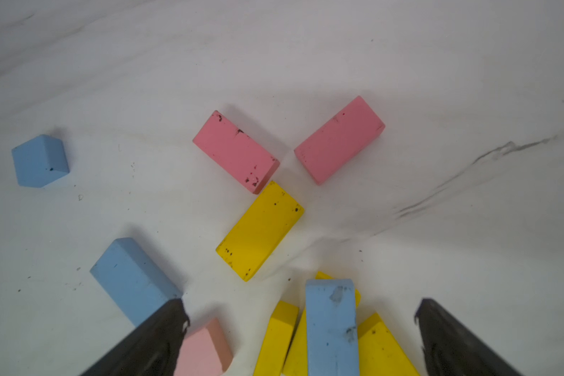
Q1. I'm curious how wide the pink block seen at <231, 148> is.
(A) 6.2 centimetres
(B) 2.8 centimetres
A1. B

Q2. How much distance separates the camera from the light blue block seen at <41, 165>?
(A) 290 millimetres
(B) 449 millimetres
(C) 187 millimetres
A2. C

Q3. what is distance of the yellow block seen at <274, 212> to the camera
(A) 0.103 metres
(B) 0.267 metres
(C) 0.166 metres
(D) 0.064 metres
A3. C

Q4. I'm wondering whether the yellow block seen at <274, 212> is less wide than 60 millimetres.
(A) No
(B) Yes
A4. B

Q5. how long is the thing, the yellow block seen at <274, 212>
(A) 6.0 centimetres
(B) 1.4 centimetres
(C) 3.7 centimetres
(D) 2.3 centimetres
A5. A

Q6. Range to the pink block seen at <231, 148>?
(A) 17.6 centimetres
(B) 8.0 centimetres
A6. A

